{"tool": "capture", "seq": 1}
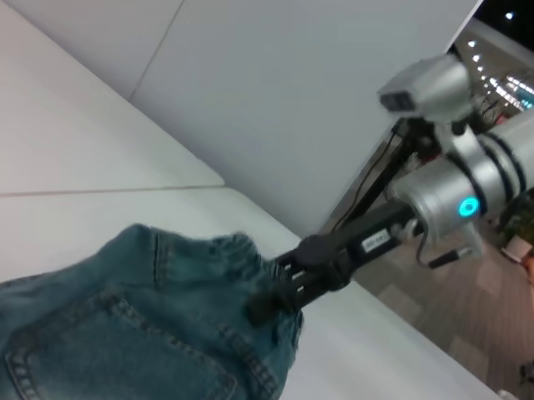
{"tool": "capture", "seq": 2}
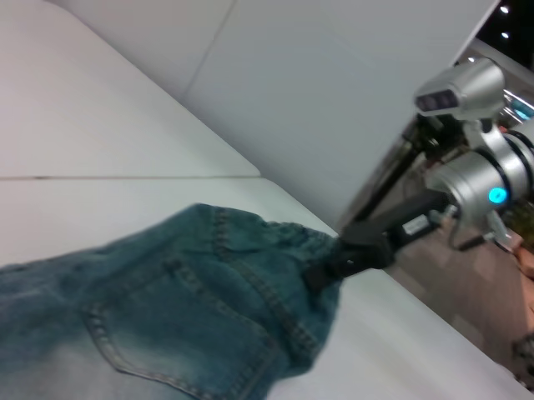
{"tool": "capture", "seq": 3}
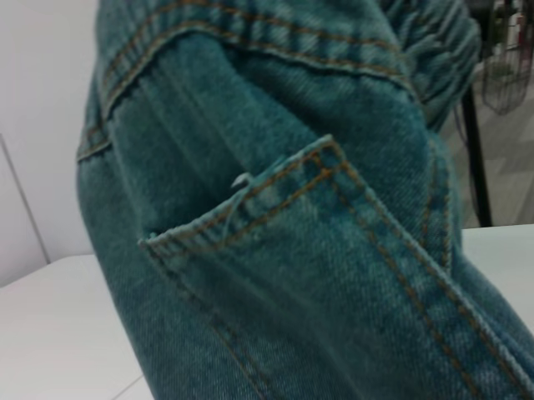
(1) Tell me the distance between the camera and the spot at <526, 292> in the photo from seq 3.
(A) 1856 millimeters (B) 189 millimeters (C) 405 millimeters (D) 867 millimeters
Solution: C
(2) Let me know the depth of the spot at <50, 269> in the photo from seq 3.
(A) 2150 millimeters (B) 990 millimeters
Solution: B
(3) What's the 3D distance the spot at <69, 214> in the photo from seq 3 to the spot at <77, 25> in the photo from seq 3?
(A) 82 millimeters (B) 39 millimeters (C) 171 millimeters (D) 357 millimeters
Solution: D
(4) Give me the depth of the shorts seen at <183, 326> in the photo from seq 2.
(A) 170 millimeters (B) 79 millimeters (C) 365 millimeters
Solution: C
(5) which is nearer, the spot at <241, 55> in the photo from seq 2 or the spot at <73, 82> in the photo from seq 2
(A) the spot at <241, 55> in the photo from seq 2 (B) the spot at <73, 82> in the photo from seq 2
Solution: B
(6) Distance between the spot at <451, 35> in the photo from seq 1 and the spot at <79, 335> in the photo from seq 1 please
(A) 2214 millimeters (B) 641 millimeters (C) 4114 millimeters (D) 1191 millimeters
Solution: B
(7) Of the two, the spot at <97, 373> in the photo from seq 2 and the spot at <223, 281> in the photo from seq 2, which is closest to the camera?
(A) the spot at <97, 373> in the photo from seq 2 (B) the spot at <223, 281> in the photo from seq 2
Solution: A
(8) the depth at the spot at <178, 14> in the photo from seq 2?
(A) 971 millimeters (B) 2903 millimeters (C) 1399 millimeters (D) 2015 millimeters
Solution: A
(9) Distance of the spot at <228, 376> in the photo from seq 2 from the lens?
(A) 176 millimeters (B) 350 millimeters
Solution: B
